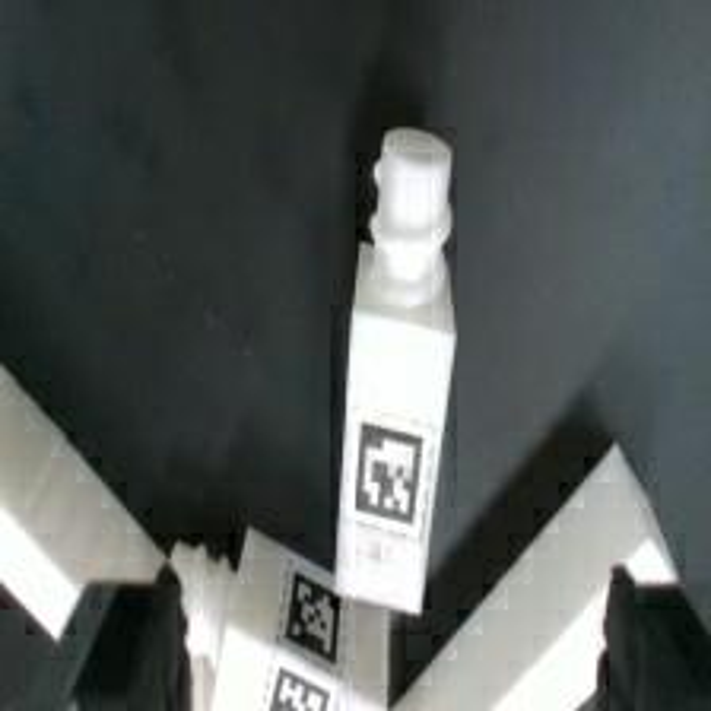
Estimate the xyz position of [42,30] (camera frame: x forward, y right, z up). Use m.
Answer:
(0.159, -0.101, 0.057)

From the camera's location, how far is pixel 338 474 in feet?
0.646

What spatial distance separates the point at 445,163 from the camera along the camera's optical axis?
142mm

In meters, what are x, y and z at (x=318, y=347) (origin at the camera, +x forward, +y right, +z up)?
(0.183, -0.015, 0.000)

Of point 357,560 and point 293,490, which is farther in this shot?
point 293,490

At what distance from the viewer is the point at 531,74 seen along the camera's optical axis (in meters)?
0.153

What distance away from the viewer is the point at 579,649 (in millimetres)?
173

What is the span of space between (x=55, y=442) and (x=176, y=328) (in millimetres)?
58

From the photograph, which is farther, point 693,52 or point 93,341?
point 93,341

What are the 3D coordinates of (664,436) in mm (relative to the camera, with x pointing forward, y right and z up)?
(183, 110, -18)

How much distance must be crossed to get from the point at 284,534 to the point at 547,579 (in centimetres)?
10.3

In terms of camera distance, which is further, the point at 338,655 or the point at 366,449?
the point at 338,655

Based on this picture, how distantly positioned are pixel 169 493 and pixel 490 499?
5.07 inches

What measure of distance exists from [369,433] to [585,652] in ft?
0.290

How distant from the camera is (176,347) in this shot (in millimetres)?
187

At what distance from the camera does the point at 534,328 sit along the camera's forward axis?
0.175 metres

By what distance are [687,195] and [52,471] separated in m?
0.230

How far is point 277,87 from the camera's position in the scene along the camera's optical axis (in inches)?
6.25

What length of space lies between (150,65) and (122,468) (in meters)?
0.094

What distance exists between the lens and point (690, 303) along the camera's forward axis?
0.169 m

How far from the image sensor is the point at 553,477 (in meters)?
0.190
